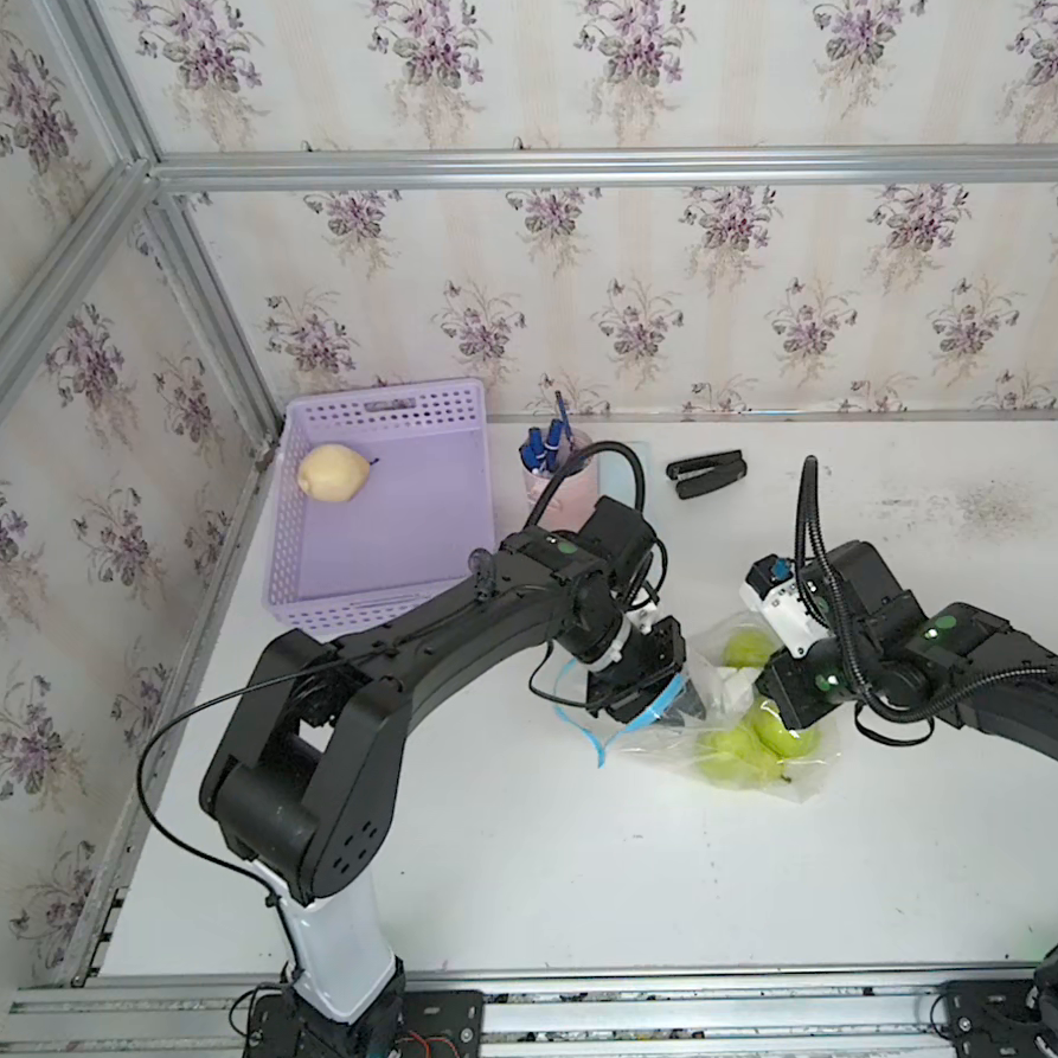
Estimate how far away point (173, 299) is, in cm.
104.4
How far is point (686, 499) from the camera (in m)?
1.137
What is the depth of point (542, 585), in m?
0.624
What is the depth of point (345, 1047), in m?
0.628
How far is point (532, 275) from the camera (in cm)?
109.7
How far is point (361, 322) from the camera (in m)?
1.141
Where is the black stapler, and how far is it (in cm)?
(707, 472), 113.7 cm
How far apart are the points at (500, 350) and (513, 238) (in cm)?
17.4
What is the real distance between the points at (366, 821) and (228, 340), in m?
0.840
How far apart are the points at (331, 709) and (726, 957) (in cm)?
47.6
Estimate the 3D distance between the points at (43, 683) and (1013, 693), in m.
0.857
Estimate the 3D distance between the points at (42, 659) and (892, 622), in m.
0.775
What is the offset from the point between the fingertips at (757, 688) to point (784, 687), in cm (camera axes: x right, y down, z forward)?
1.2, -2.4, -10.5
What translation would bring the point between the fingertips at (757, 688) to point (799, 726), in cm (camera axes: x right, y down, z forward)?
2.3, 0.9, -11.0
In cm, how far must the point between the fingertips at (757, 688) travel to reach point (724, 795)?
11.4
